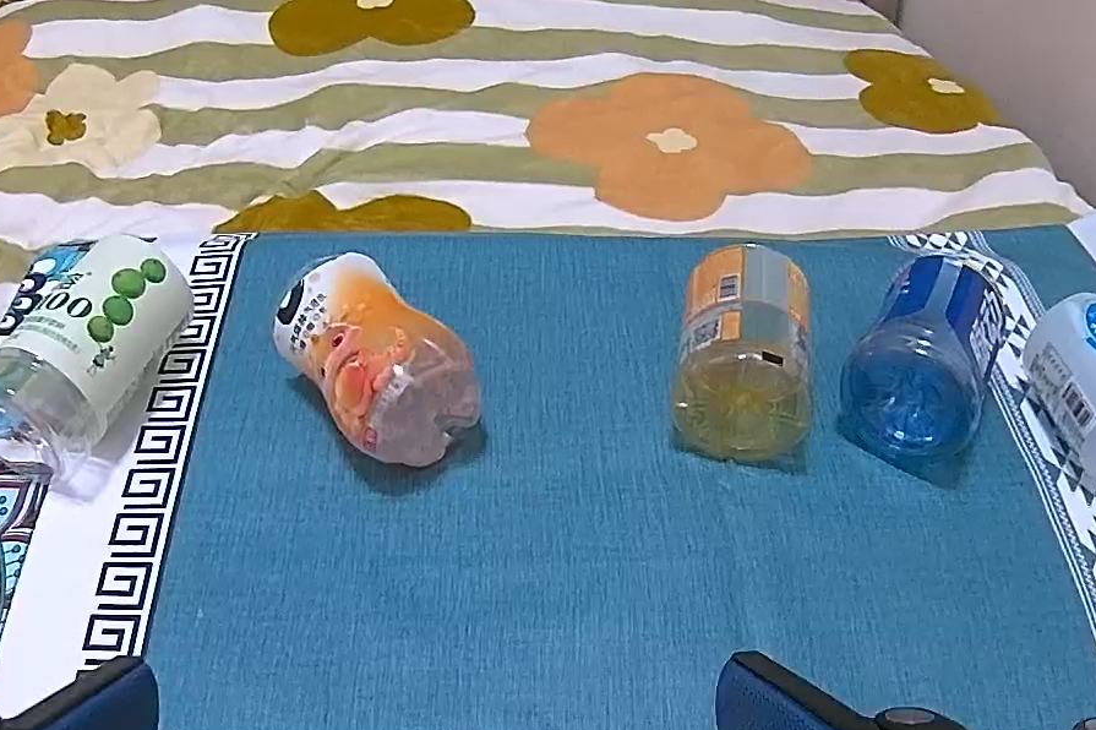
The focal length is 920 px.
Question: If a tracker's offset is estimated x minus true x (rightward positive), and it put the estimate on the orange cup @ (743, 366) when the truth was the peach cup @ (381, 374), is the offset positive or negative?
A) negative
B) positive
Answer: B

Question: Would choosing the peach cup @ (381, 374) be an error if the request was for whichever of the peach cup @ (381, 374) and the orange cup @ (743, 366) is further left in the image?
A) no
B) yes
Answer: A

